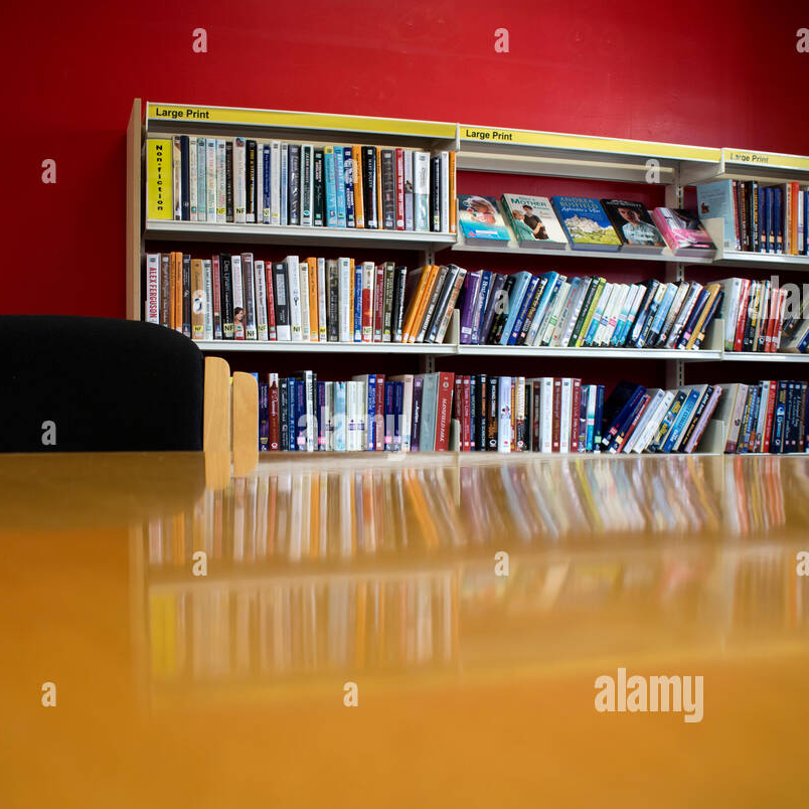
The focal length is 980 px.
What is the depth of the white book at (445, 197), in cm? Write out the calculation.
Edge pixels: (444, 151), (447, 232)
Real size ≈ 27.4 cm
Apparent size = √((447 - 444)² + (232 - 151)²) = 81 px
Depth = focal length × real size / apparent size = 980 × 27.4 / 81 = 331.5 cm
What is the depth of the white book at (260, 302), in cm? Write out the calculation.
Edge pixels: (257, 260), (259, 340)
Real size ≈ 26.6 cm
Apparent size = √((259 - 257)² + (340 - 260)²) = 80 px
Depth = focal length × real size / apparent size = 980 × 26.6 / 80 = 325.9 cm
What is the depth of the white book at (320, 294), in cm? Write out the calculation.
Edge pixels: (318, 257), (323, 342)
Real size ≈ 28.4 cm
Apparent size = √((323 - 318)² + (342 - 257)²) = 85 px
Depth = focal length × real size / apparent size = 980 × 28.4 / 85 = 327.4 cm
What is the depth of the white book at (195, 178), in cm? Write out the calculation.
Edge pixels: (196, 136), (196, 221)
Real size ≈ 27.3 cm
Apparent size = 221 - 136 = 85 px
Depth = focal length × real size / apparent size = 980 × 27.3 / 85 = 314.8 cm
